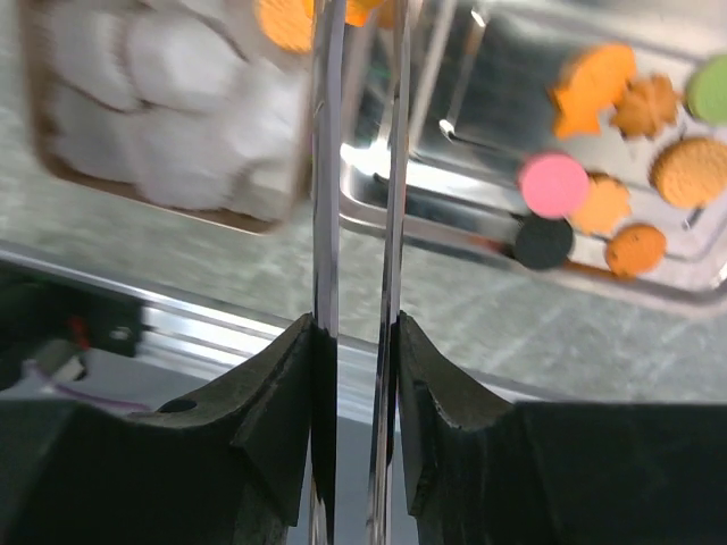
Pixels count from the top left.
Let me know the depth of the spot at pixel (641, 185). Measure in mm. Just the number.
325

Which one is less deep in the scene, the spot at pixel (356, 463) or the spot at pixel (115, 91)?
spot at pixel (115, 91)

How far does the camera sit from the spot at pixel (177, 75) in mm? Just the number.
302

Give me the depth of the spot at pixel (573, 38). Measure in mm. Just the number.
287

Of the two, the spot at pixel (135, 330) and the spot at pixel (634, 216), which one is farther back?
spot at pixel (135, 330)

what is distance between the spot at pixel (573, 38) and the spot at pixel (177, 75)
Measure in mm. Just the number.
264

